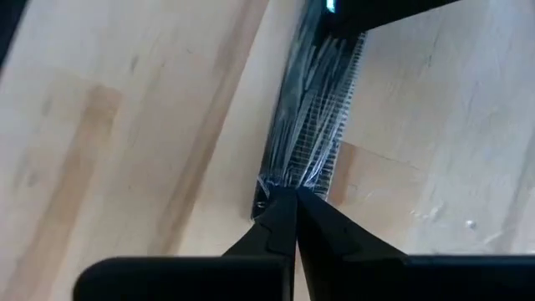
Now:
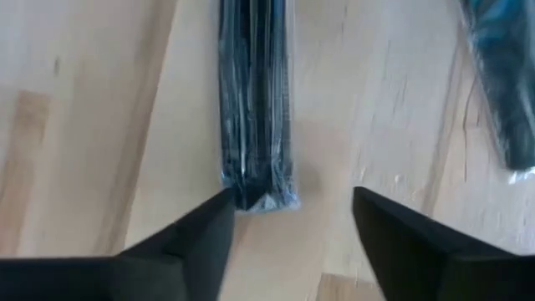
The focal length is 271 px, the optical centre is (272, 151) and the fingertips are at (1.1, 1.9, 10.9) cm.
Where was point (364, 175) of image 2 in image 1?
[436, 215]
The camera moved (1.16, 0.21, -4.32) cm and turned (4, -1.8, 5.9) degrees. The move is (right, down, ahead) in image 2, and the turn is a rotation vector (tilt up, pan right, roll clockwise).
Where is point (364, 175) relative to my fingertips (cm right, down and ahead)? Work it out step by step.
Match in image 1: (436, 215)
Lens distortion: small
Without the rotation = (436, 215) rotated by (-4, 1.8, -5.9) degrees = (458, 218)
Disparity in x = 458 - 364 = 94 px
Pixels from centre = 458 - 272 = 186 px
Depth = (focal length * move right - pixels from centre * move ahead) / disparity = (271 * 1.16 - 186 * (-4.32)) / 94 = (314.36 - (-803.52)) / 94 = 1117.88 / 94 = 11.9 cm
Right of the camera = (x - centre x) * depth / focal length = (364 - 272) * 11.9 / 271 = 4.0 cm
Down from the camera = (y - centre y) * depth / focal length = (175 - 151) * 11.9 / 271 = 1.1 cm
Offset = (right, down, depth) - fingertips = (4.0, 1.1, 11.9) - (1.1, 1.9, 10.9) = (2.9, -0.8, 1.0) cm
Between the fingers? maybe
